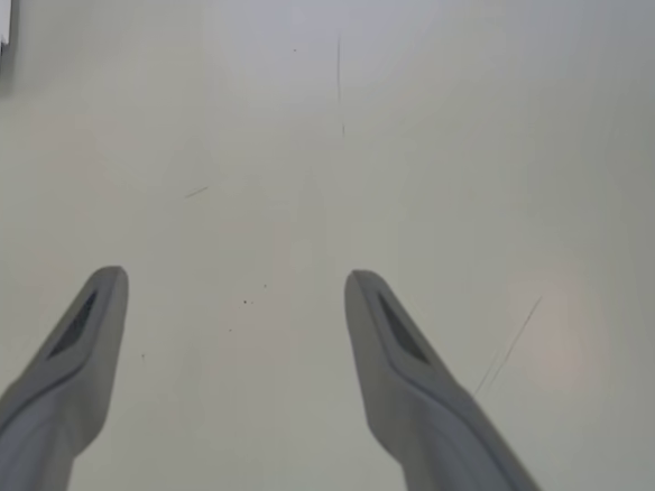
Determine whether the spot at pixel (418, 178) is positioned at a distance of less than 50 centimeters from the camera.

Yes.

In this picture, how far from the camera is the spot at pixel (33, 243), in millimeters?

316 millimeters.

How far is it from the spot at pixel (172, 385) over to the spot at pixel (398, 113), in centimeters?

21.6 centimeters.

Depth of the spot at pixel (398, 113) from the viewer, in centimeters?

36.6 centimeters.

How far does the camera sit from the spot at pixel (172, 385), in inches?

11.7 inches.

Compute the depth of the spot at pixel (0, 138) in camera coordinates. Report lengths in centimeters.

33.6 centimeters.

